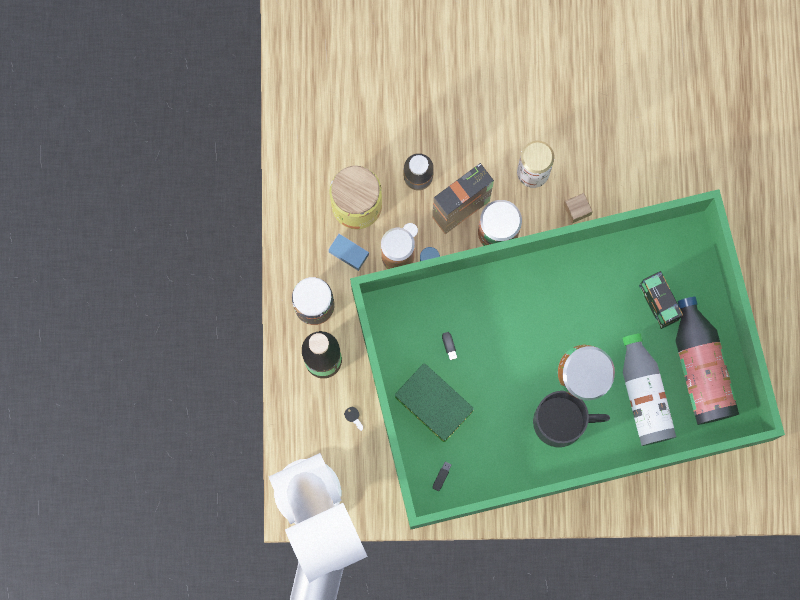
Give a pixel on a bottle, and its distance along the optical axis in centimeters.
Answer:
[646,393], 382.9 centimeters

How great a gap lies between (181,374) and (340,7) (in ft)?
3.432

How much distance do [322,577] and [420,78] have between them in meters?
0.998

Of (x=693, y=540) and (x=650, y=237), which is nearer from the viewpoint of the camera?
(x=650, y=237)

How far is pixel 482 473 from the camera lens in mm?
3869

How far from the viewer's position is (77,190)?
4.794m

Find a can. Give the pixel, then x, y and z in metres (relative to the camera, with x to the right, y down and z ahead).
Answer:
[499,222], at (0.157, -0.122, 3.804)

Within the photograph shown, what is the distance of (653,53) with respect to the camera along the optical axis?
396.6cm

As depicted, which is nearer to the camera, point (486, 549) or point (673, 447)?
point (673, 447)

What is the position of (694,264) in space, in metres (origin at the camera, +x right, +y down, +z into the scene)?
(0.477, -0.058, 3.915)

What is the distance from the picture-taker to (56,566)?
4.693m

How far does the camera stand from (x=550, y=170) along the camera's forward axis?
3.846 meters

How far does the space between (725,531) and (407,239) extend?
2.272 feet

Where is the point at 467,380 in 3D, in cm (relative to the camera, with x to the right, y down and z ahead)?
(10.9, 13.0, 388.9)

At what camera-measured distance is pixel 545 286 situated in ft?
12.828

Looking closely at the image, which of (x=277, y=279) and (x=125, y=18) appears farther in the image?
(x=125, y=18)

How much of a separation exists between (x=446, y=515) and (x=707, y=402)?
455 millimetres

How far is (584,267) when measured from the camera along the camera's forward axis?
3.914 m

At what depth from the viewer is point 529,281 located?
391.1 centimetres
